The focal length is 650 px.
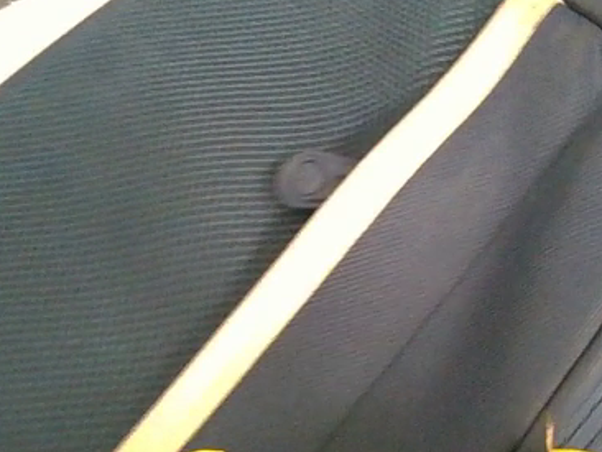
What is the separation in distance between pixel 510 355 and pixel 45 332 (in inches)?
3.24

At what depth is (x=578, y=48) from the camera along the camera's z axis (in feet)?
0.416

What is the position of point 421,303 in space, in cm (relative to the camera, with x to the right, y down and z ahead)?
(2.2, 1.4, 11.4)

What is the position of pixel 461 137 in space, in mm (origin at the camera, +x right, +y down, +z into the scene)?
(31, -17, 123)

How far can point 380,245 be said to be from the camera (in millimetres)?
118

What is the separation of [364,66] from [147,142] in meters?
0.047

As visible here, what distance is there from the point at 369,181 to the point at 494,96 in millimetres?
31

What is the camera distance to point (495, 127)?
0.123 m

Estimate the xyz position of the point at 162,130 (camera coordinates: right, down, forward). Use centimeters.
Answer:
(-2.7, -1.9, 13.3)

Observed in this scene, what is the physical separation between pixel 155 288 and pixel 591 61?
0.315ft

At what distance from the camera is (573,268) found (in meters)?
0.108

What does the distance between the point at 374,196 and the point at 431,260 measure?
1.6 cm

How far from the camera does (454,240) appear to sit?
0.117m

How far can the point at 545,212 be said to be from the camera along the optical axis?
115 millimetres

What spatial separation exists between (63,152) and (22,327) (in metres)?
0.035

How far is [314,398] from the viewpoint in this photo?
0.110m

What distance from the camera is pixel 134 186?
5.07 inches

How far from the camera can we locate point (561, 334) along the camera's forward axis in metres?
0.104
